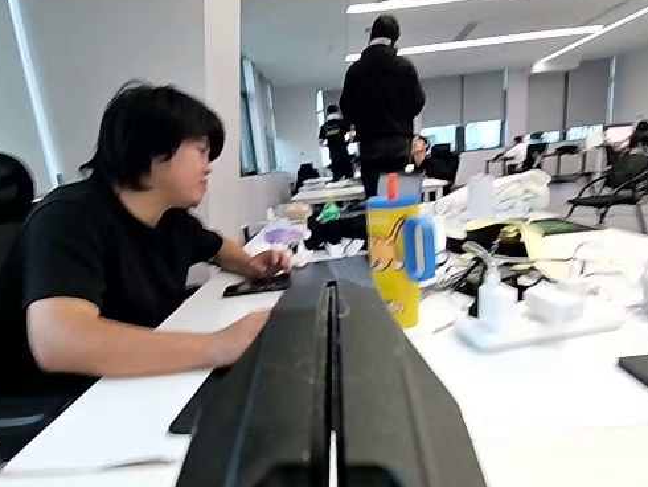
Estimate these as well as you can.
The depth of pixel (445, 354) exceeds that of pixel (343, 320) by 18.5 inches.
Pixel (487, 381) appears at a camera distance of 18.3 inches.
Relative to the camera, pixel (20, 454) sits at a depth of 16.6 inches.
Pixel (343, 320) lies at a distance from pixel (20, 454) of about 20.7 inches.
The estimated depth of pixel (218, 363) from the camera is 22.2 inches.
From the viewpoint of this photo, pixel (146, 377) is 22.2 inches away.
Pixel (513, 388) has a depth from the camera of 17.5 inches.
